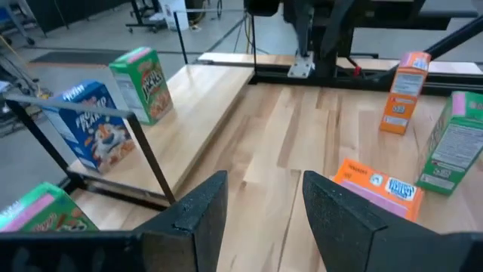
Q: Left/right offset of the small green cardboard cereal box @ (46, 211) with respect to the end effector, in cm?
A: 21cm left.
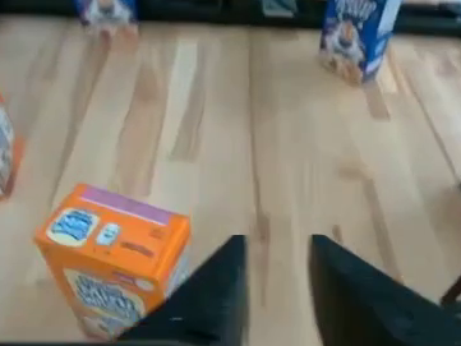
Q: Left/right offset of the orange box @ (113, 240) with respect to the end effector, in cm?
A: 8cm left.
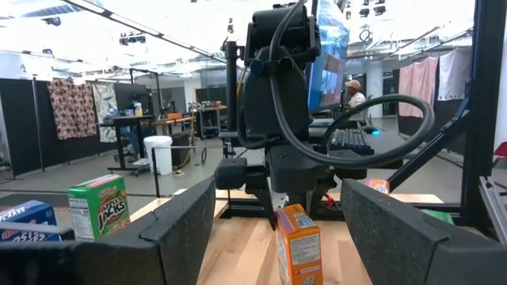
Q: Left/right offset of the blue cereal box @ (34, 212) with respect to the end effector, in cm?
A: 28cm left.
